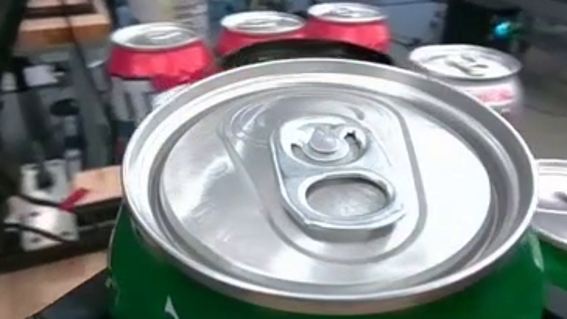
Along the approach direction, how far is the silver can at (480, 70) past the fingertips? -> 17 cm
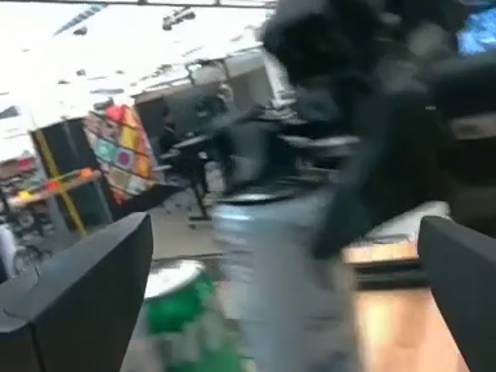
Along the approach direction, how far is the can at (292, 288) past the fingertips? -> 5 cm
